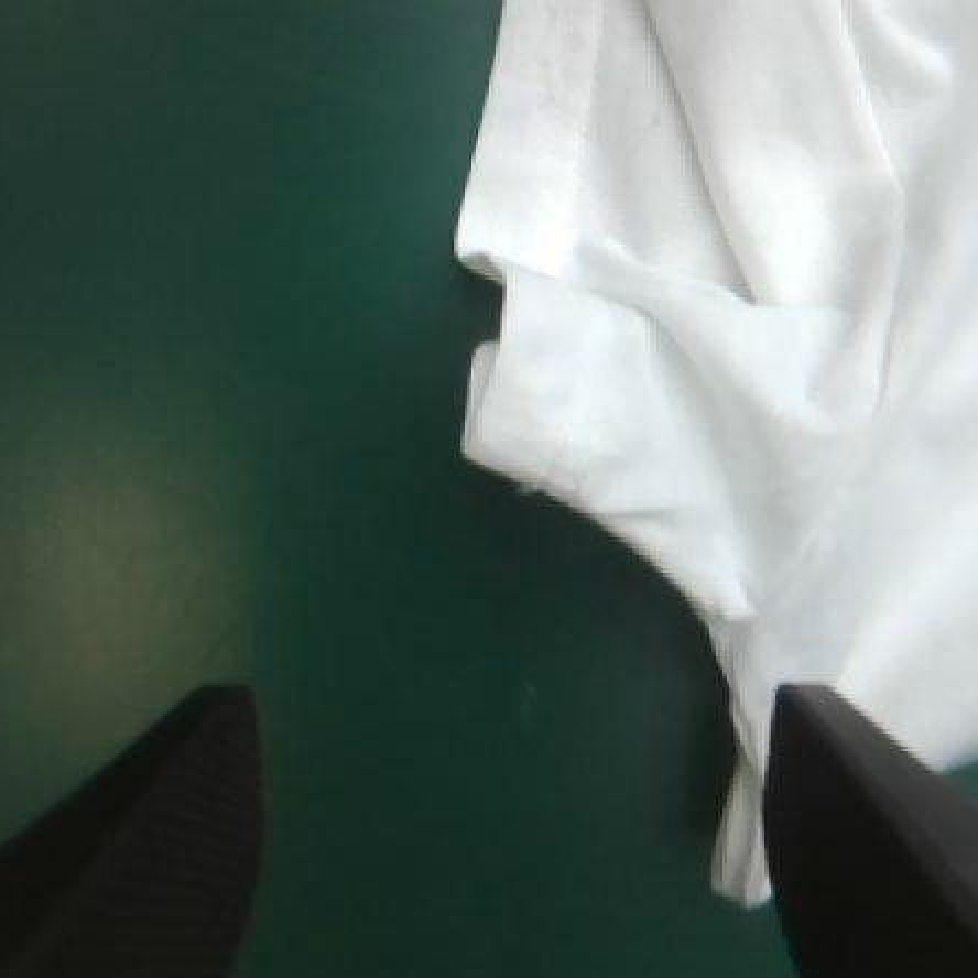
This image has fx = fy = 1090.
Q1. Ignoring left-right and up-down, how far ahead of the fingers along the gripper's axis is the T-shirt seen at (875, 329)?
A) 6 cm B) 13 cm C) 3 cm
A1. B

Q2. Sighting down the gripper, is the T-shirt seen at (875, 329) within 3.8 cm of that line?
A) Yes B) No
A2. B

